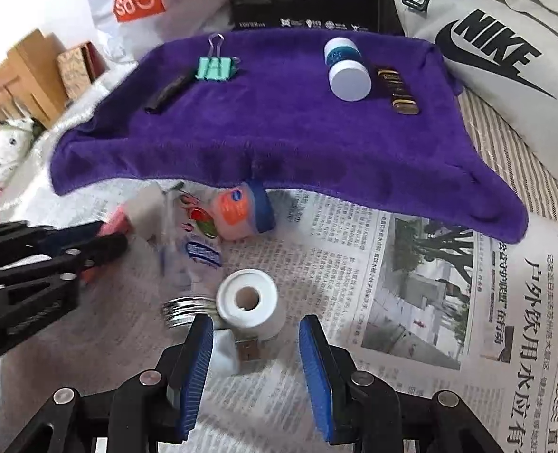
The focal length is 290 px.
How far does the camera sit from the point at (73, 289) (cm)?
11.6 cm
Is the distance from the camera to the white tape roll at (248, 301) greater than the distance to the purple towel at (274, 130)? (Y/N)
N
Roughly how far is the purple towel at (274, 130) from the white tape roll at (248, 301) in the actual scene (cm)?
14.6 cm
